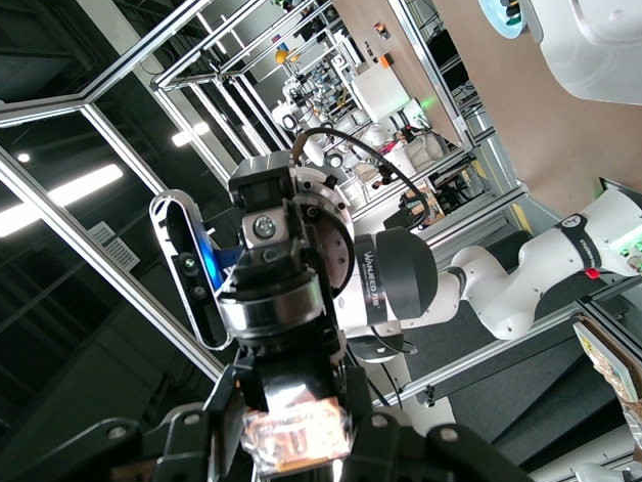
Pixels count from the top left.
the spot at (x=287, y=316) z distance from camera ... 13.4 cm
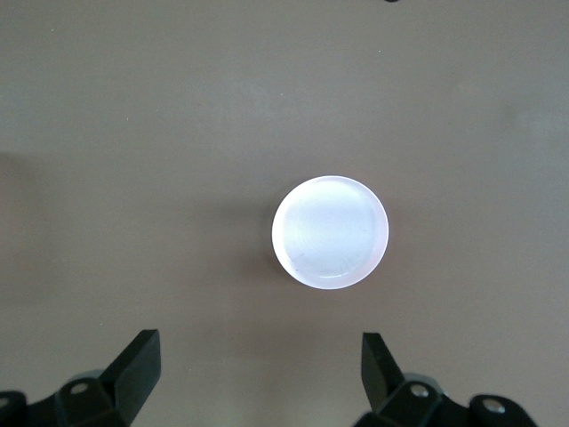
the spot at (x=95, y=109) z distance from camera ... 52.8 cm
